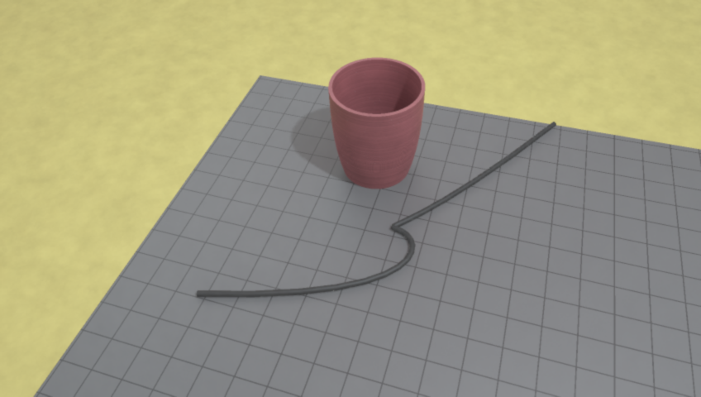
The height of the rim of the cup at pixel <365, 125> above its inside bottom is 10.1 cm.
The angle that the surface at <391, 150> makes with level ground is 87 degrees.
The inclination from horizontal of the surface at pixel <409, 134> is 88 degrees.
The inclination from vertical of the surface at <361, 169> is 8 degrees.
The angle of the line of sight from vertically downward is 42 degrees.
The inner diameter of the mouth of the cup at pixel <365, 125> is 8.4 cm.
